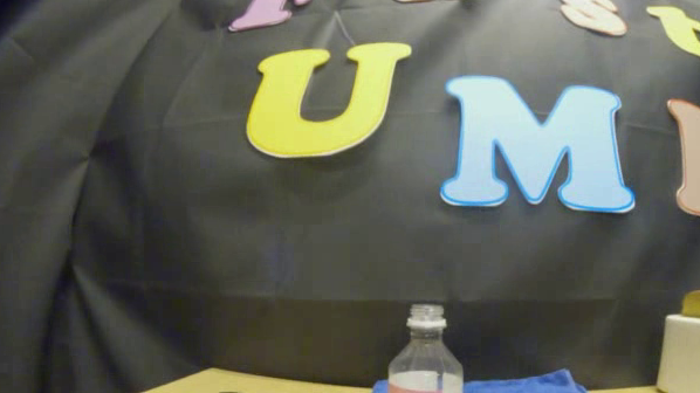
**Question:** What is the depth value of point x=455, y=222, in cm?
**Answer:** 63.4 centimetres.

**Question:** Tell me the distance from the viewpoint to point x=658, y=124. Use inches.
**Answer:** 23.8 inches.

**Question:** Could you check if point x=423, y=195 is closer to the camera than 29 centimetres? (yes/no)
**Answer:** No.

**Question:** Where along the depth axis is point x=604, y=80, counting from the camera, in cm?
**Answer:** 66.3 centimetres.

